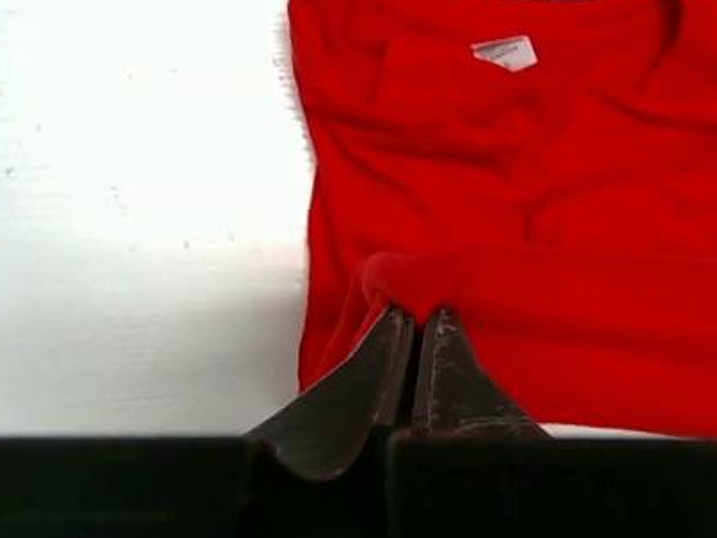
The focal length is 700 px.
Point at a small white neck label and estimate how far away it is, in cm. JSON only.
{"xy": [504, 52], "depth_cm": 32.1}
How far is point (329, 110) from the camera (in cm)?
29.3
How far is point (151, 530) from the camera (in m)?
0.032
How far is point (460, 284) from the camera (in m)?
0.149
